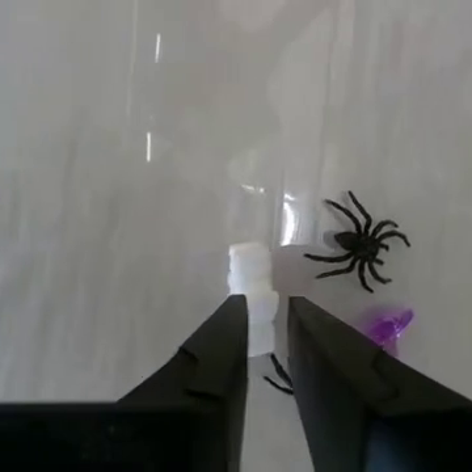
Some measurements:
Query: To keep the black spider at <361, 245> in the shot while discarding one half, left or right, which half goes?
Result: Left.
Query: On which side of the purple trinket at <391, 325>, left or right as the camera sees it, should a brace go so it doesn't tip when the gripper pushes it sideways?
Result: Right.
